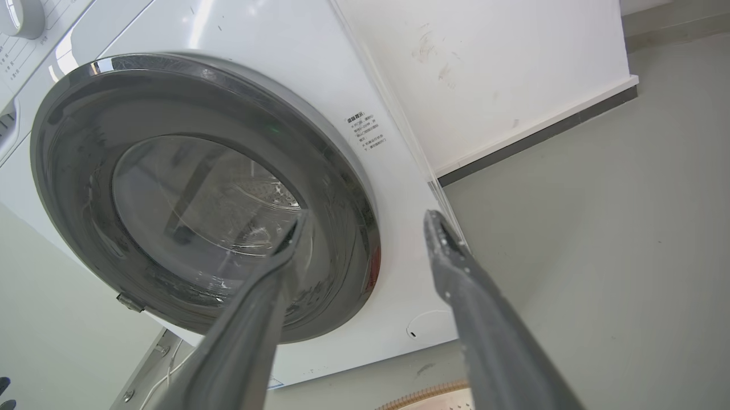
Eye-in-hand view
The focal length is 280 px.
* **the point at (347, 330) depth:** 22.4 inches
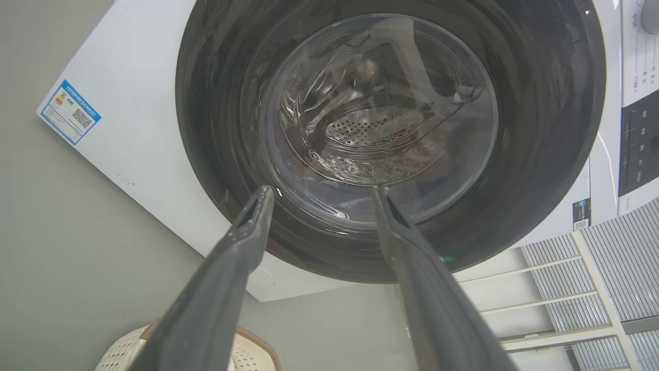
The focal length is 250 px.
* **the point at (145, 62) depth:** 12.6 inches
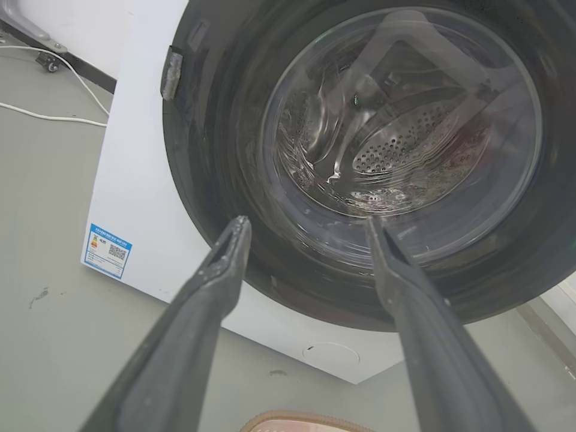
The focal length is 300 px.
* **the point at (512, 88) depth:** 10.3 inches
